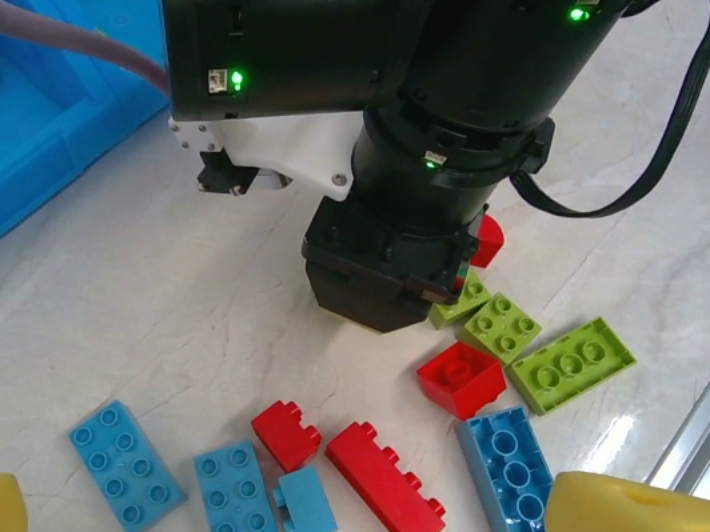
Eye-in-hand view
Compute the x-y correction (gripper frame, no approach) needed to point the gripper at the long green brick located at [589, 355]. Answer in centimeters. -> 17.6 cm right, 8.5 cm down
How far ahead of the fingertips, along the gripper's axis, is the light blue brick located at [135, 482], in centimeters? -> 13.1 cm
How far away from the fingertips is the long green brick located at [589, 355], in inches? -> 10.6 in
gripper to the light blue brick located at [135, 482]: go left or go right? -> left
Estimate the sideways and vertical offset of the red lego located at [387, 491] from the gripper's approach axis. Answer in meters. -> 0.051 m right, 0.118 m down
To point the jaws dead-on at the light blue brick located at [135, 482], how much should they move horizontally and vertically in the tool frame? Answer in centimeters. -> 7.4 cm left, 12.6 cm down
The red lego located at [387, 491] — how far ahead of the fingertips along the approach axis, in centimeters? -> 11.6 cm
